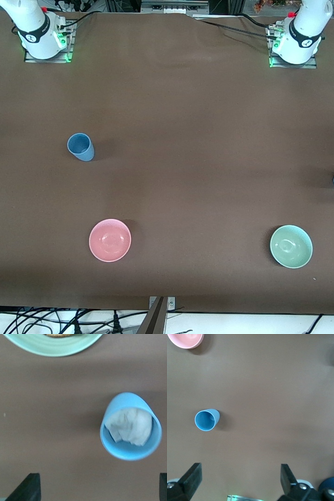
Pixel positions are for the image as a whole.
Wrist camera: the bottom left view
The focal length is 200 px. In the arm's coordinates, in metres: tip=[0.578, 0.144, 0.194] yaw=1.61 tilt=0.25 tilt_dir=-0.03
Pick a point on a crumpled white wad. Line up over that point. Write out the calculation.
Crumpled white wad: pixel (128, 426)
Going straight down, the gripper lands at: (107, 415)
Gap right in the image ≈ 0.030 m
Gap up in the image ≈ -0.021 m
Image right, in the arm's axes = (cos(yaw), sin(yaw)) = (cos(1.61), sin(1.61)) = (-0.039, 0.999)
Image up, in the arm's axes = (-sin(yaw), cos(yaw)) = (-0.999, -0.039)
Move = gap right * image right + gap up * image up = 0.030 * (-0.039, 0.999) + (-0.021) * (-0.999, -0.039) = (0.020, 0.031) m
Goal = tip + move = (0.578, 0.144) + (0.020, 0.031) = (0.598, 0.175) m
Distance to move = sqrt(0.020^2 + 0.031^2) = 0.037 m
Lined up before the move (within 0.02 m)? 0.037 >= 0.02, so no
